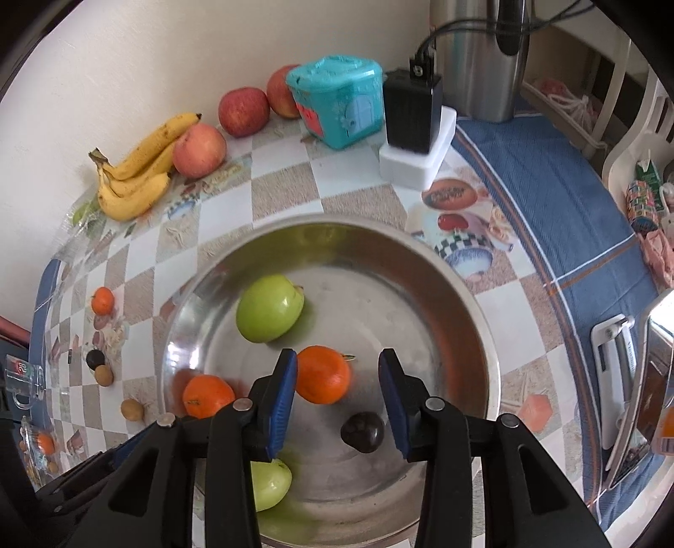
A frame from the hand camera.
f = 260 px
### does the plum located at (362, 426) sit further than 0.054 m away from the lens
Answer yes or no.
yes

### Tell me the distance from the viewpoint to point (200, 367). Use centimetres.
It's about 18.0 cm away.

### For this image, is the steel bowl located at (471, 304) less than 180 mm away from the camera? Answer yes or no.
yes

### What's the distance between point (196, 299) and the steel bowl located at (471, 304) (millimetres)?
Around 190 mm.

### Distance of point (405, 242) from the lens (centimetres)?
About 15.5 cm.

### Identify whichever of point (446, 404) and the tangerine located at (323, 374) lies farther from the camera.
The more distant is the tangerine located at (323, 374).

